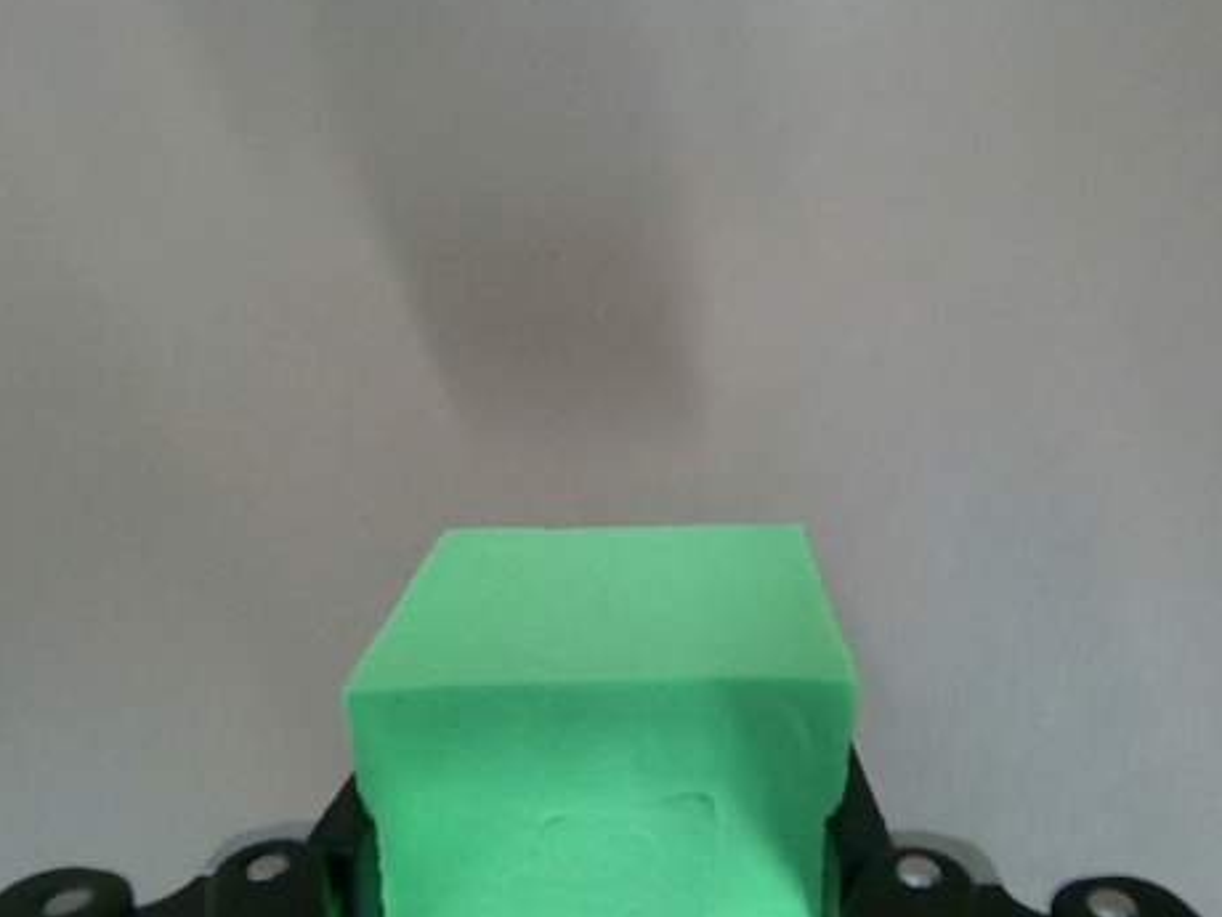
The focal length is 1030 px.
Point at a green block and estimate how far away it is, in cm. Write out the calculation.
Position in the image: (604, 716)
Endpoints: (362, 786), (840, 786)
Size in the image = 840 - 362 = 478 px
Real size ≈ 5.9 cm
Depth = focal length × real size / size in the image = 1030 × 5.9 / 478 = 12.7 cm
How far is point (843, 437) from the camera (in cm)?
27.4
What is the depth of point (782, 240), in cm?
26.1
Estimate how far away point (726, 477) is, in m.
0.280
